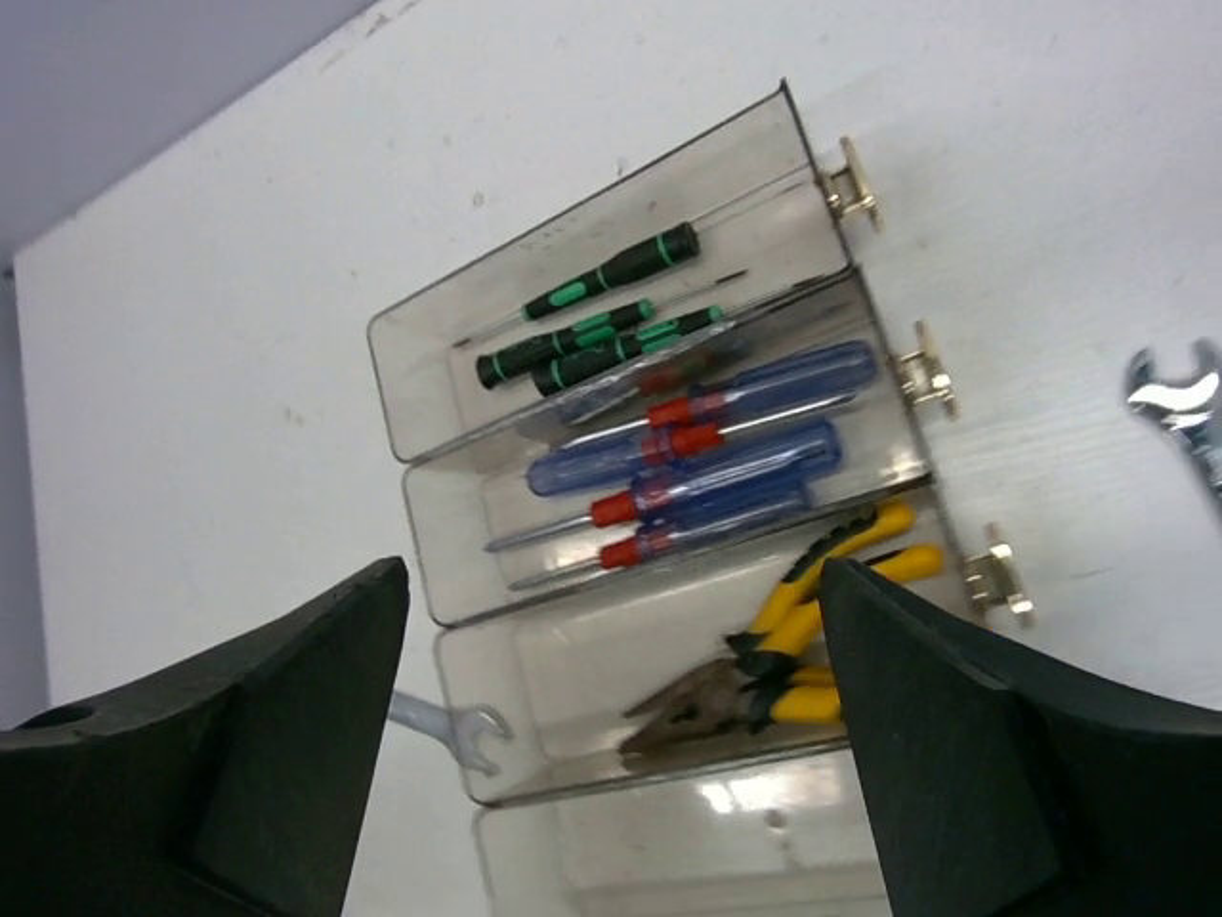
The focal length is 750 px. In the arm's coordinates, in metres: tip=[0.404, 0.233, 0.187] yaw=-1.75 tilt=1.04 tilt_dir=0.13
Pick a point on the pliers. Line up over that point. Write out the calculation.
Pliers: pixel (757, 686)
Going straight down, the gripper lands at: (825, 567)
Error right in the image ≈ -0.023 m
Error up in the image ≈ -0.047 m
Image right, in the arm's axes = (cos(yaw), sin(yaw)) = (cos(-1.75), sin(-1.75)) = (-0.178, -0.984)
Image up, in the arm's axes = (-sin(yaw), cos(yaw)) = (0.984, -0.178)
Move = error right · image right + error up · image up = -0.023 · (-0.178, -0.984) + (-0.047) · (0.984, -0.178) = (-0.042, 0.031) m
Goal = tip + move = (0.404, 0.233) + (-0.042, 0.031) = (0.362, 0.264) m
Length of the move = √((-0.042)² + 0.031²) = 0.052 m
Lined up before the move (within 0.02 m)? 0.052 ≥ 0.02, so no
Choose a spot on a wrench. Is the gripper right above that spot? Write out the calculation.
Wrench: pixel (455, 726)
Going straight down, the gripper lands at: (825, 567)
Error right in the image ≈ -0.196 m
Error up in the image ≈ -0.082 m
Image right, in the arm's axes = (cos(yaw), sin(yaw)) = (cos(-1.75), sin(-1.75)) = (-0.178, -0.984)
Image up, in the arm's axes = (-sin(yaw), cos(yaw)) = (0.984, -0.178)
Move = error right · image right + error up · image up = -0.196 · (-0.178, -0.984) + (-0.082) · (0.984, -0.178) = (-0.046, 0.207) m
Goal = tip + move = (0.404, 0.233) + (-0.046, 0.207) = (0.358, 0.440) m
Length of the move = √((-0.046)² + 0.207²) = 0.212 m
Lined up (within 0.02 m)? 0.212 ≥ 0.02, so no
